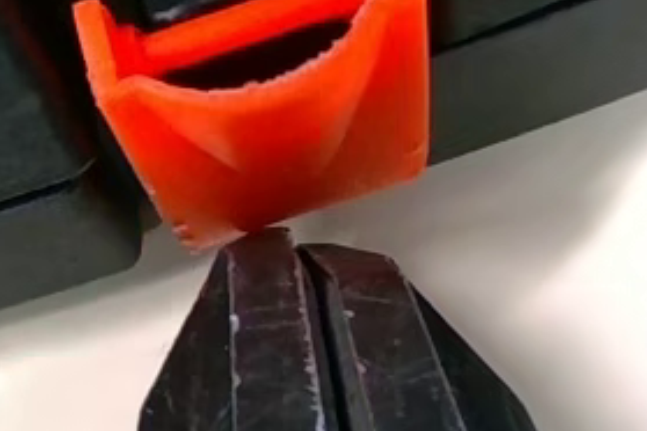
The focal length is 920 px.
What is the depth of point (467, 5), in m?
0.079
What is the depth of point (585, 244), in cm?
10.4
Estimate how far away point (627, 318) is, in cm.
10.0
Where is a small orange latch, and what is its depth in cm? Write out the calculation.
Location: (242, 158)
Edges: (117, 134), (424, 29)
Apparent span = √((424 − 117)² + (134 − 29)²) = 324 px
True span ≈ 2.7 cm
Depth = focal length × true span ÷ apparent span = 920 × 2.7 ÷ 324 = 7.7 cm
